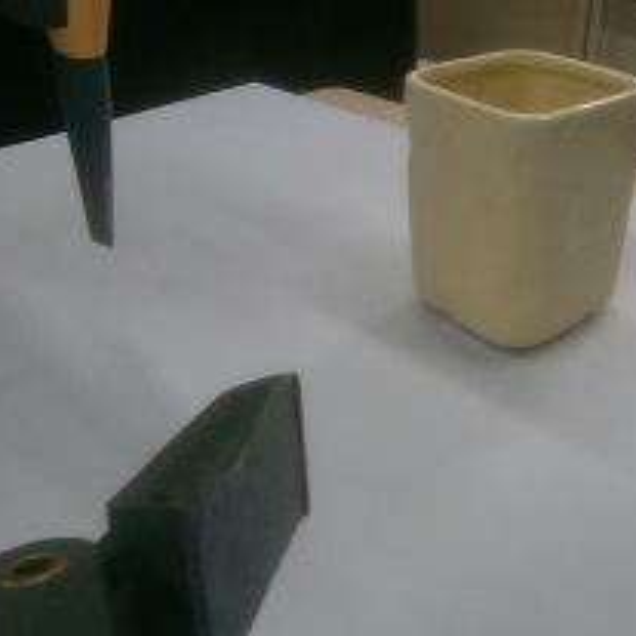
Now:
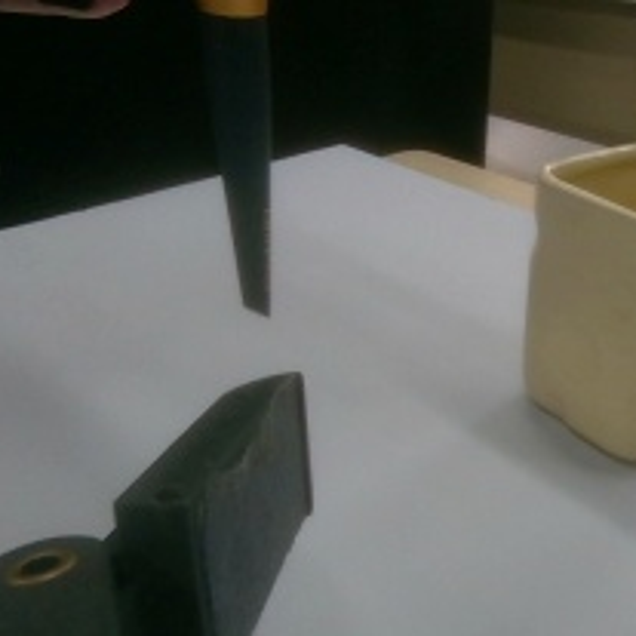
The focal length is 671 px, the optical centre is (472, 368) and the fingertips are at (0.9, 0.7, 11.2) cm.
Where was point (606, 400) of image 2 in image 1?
[483, 291]
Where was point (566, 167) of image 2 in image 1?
[436, 72]
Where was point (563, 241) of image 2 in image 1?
[428, 140]
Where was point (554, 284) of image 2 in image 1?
[427, 183]
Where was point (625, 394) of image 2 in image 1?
[499, 284]
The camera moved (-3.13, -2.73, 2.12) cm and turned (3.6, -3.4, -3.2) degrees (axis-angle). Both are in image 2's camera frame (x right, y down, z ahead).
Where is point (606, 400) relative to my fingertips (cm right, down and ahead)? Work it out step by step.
Same point in image 1: (483, 291)
Lens distortion: small
Corrected for the turn = (483, 291) rotated by (-3.6, 3.4, 3.2) degrees = (526, 335)
Disparity in x = 526 - 606 = -80 px
Pixels from centre = 526 - 472 = 54 px
Depth = (focal length × move right - pixels from centre × move ahead) / disparity = (671 × (-3.13) - 54 × 2.12) / (-80) = (-2100.23 - 114.48) / (-80) = -2214.71 / (-80) = 27.7 cm
Right of the camera = (x - centre x) × depth / focal length = (606 - 472) × 27.7 / 671 = 5.5 cm
Down from the camera = (y - centre y) × depth / focal length = (400 - 368) × 27.7 / 671 = 1.3 cm
Offset = (right, down, depth) - fingertips = (5.5, 1.3, 27.7) - (0.9, 0.7, 11.2) = (4.6, 0.6, 16.5) cm
Between the fingers? no
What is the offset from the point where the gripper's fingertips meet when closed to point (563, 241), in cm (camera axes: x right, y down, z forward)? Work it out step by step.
Same point in image 1: (428, 140)
Lens distortion: small
Corrected for the turn = (428, 140) rotated by (-3.6, 3.4, 3.2) degrees = (480, 185)
Disparity in x = 480 - 563 = -83 px
Pixels from centre = 480 - 472 = 8 px
Depth = (focal length × move right - pixels from centre × move ahead) / disparity = (671 × (-3.13) - 8 × 2.12) / (-83) = (-2100.23 - 16.96) / (-83) = -2117.19 / (-83) = 25.5 cm
Right of the camera = (x - centre x) × depth / focal length = (563 - 472) × 25.5 / 671 = 3.5 cm
Down from the camera = (y - centre y) × depth / focal length = (241 - 368) × 25.5 / 671 = -4.8 cm
Offset = (right, down, depth) - fingertips = (3.5, -4.8, 25.5) - (0.9, 0.7, 11.2) = (2.6, -5.5, 14.3) cm
Between the fingers? no
